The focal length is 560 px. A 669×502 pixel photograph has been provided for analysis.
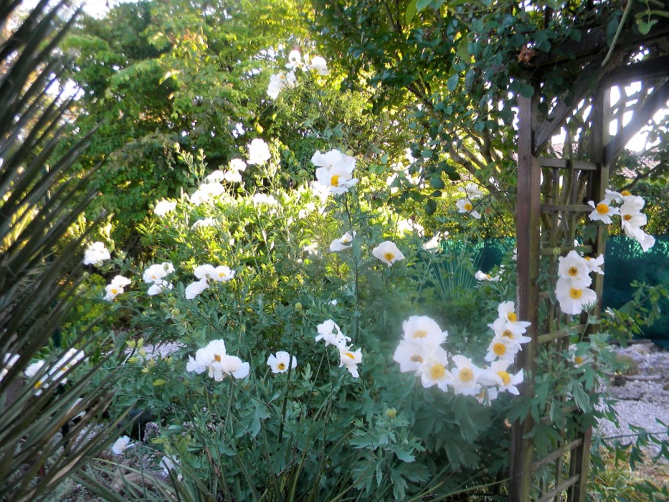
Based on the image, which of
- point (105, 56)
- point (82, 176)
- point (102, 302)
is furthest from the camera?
point (105, 56)

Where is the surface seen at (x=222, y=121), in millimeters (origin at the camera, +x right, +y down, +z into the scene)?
(-1915, -2216, 9676)

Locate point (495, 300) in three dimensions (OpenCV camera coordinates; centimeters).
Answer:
(69, 21, 239)

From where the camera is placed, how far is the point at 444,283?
2679 mm

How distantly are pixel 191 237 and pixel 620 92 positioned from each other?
85.1 inches

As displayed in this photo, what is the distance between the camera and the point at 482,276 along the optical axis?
103 inches

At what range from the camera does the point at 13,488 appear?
536 millimetres

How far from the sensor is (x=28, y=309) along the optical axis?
488 mm

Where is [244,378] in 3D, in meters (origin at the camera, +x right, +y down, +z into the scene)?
(-0.32, 0.45, 2.00)

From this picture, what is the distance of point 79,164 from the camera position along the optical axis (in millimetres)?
7965

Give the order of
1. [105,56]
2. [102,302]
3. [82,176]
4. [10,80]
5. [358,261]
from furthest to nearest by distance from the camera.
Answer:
[105,56] → [102,302] → [358,261] → [82,176] → [10,80]

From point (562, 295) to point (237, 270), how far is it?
1.51 meters

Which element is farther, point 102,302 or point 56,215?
point 102,302

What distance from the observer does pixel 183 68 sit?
32.2 feet

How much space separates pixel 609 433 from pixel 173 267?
3199 millimetres

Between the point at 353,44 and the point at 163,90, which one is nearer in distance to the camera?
the point at 353,44

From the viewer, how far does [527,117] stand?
6.20 ft

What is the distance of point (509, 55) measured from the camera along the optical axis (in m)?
1.79

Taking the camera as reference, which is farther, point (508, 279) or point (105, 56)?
point (105, 56)

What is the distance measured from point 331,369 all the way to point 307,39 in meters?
4.49

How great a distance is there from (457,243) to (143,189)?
25.6ft

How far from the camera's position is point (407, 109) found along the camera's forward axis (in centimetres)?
357

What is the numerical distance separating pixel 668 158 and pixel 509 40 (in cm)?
114
